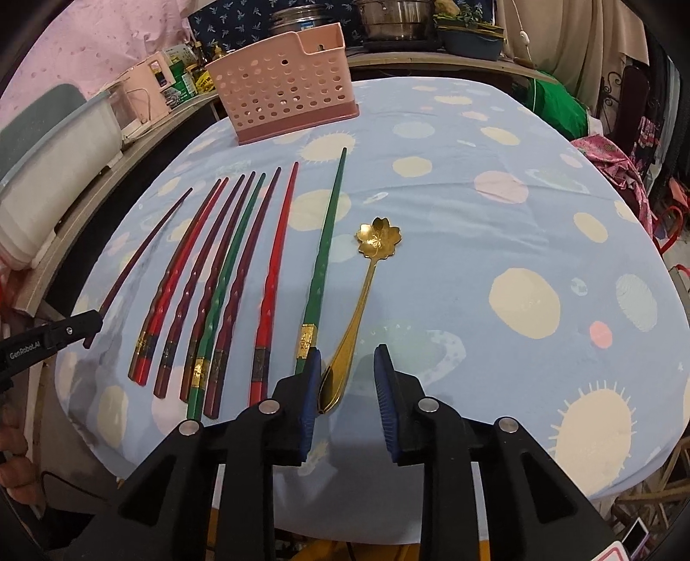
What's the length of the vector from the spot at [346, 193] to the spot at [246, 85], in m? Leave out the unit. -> 0.242
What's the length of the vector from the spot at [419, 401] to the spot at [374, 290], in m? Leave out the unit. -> 0.081
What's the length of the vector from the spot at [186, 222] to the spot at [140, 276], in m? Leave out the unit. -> 0.077
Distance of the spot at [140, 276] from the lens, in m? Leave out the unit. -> 0.210
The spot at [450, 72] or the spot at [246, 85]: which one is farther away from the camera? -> spot at [450, 72]
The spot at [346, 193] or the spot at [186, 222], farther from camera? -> spot at [186, 222]
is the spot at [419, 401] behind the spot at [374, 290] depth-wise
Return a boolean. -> False
